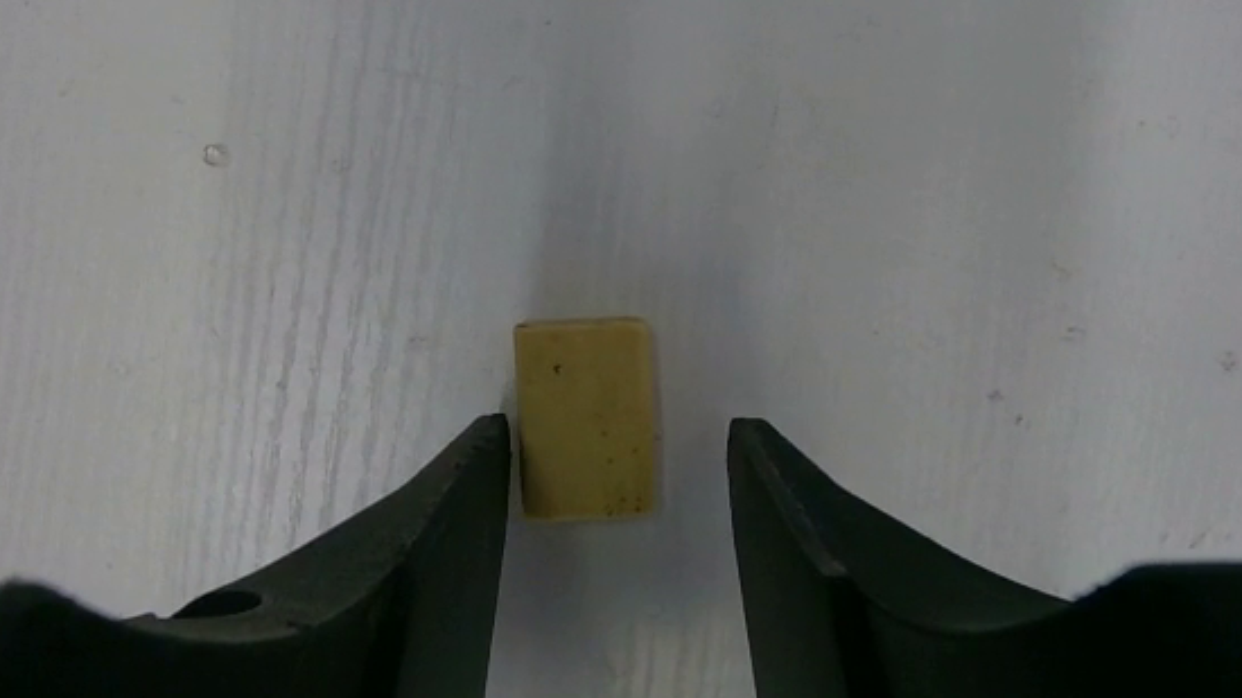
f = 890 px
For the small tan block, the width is 2.2 cm.
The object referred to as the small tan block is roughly 3.3 cm long.
